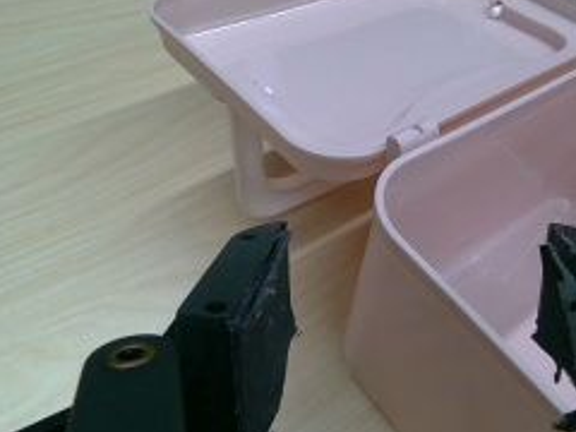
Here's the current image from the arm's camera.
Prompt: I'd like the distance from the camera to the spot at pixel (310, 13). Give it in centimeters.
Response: 30.9

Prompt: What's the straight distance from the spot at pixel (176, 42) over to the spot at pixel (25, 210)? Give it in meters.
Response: 0.138

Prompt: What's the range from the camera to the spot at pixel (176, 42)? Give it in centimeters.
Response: 25.2

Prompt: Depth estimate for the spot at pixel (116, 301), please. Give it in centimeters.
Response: 28.5

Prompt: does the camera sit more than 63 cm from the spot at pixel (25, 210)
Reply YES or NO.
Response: NO

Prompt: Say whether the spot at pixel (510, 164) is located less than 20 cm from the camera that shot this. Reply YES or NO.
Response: NO

